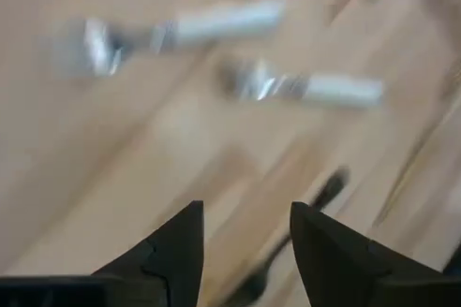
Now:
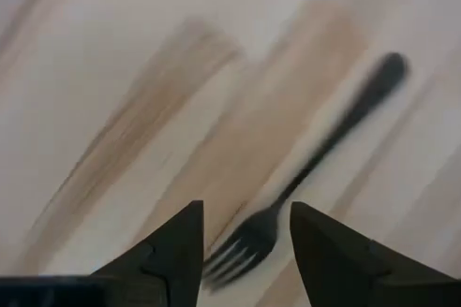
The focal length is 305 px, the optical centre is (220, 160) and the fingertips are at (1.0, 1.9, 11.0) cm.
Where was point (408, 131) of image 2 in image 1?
[346, 216]
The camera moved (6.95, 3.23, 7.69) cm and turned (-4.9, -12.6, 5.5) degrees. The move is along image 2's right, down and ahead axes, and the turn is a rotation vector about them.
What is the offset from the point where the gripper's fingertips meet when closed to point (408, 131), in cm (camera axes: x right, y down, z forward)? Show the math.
Match in image 1: (346, 216)
Lens distortion: small
With the camera's turn undone = (346, 216) rotated by (4.9, 12.6, -5.5) degrees = (436, 178)
Disparity in y = 178 - 131 = 47 px
Pixels from centre = 178 - 160 = 18 px
Depth = (focal length * move down - pixels from centre * move ahead) / disparity = (305 * 3.23 - 18 * 7.69) / 47 = (985.15 - 138.42) / 47 = 846.73 / 47 = 18.0 cm
Right of the camera = (x - centre x) * depth / focal length = (408 - 220) * 18.0 / 305 = 11.1 cm
Down from the camera = (y - centre y) * depth / focal length = (131 - 160) * 18.0 / 305 = -1.7 cm
Offset = (right, down, depth) - fingertips = (11.1, -1.7, 18.0) - (1.0, 1.9, 11.0) = (10.1, -3.6, 7.0) cm
Between the fingers? no
